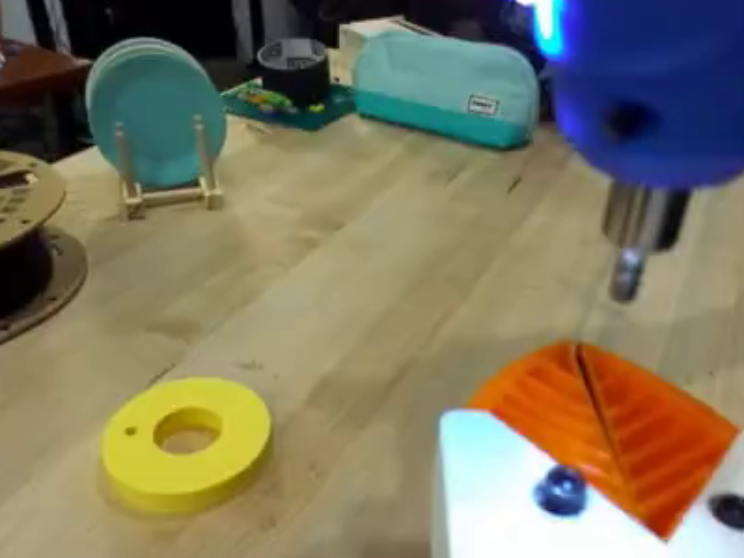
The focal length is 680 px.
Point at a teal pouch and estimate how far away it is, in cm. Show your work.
Location: (444, 86)
Edge pixels: (357, 66), (537, 105)
Size in the image = √((537 - 357)² + (105 - 66)²) = 184 px
Actual size ≈ 22.1 cm
Distance from the camera = focal length × actual size / size in the image = 680 × 22.1 / 184 = 81.7 cm
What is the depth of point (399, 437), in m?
0.393
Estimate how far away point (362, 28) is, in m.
0.980
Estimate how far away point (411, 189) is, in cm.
66.7
